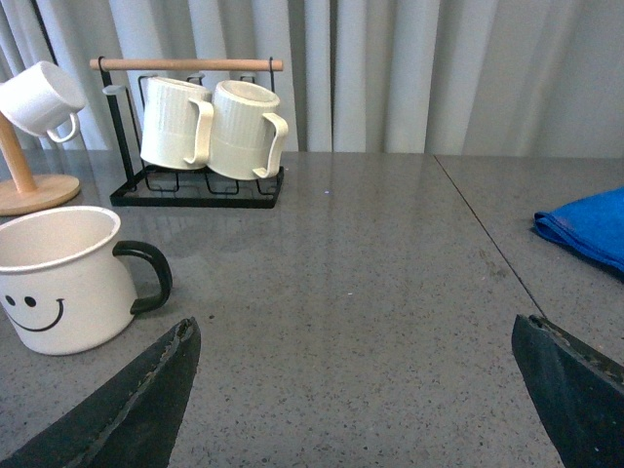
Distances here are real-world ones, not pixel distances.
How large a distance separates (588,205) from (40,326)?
1.862 ft

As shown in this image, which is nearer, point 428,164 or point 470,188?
point 470,188

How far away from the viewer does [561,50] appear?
67.6cm

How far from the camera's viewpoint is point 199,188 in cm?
58.5

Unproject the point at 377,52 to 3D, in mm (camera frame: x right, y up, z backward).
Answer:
(115, 328, -678)

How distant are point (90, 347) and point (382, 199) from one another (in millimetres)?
403

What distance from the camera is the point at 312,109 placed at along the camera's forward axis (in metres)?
0.726

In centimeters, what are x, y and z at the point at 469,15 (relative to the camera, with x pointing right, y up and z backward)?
(25.7, 36.6, -62.9)

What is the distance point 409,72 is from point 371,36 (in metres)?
0.090

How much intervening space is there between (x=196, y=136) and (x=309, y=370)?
306mm

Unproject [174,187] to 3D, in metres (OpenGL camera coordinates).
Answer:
(-0.210, 0.077, -0.588)

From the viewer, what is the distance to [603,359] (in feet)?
0.253

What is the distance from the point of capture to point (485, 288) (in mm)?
376

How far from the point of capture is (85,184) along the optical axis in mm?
611

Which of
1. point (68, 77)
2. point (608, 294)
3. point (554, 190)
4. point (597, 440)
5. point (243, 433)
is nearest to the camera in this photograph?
point (597, 440)

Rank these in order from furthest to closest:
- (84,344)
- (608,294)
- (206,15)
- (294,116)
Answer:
1. (294,116)
2. (206,15)
3. (608,294)
4. (84,344)

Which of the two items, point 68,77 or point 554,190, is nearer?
point 68,77

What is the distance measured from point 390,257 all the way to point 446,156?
39.4 centimetres

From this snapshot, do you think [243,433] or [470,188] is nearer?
[243,433]

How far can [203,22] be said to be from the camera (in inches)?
25.38

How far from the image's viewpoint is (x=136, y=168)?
640mm

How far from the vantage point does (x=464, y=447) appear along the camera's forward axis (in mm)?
236

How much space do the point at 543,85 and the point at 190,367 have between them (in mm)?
827
